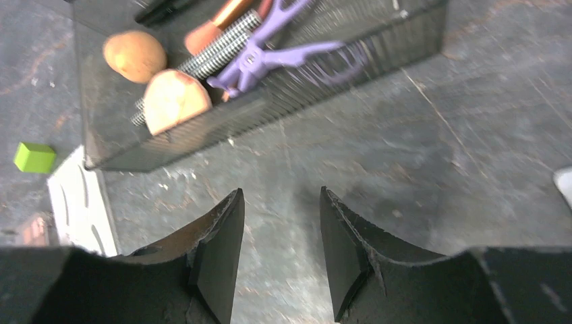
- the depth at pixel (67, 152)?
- Approx. 12.3 in.
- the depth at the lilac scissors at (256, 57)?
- Approx. 7.1 in.
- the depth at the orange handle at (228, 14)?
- Approx. 8.1 in.
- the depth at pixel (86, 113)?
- Approx. 12.0 in.
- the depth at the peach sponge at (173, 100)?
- Approx. 8.0 in.
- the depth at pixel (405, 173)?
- Approx. 6.1 in.
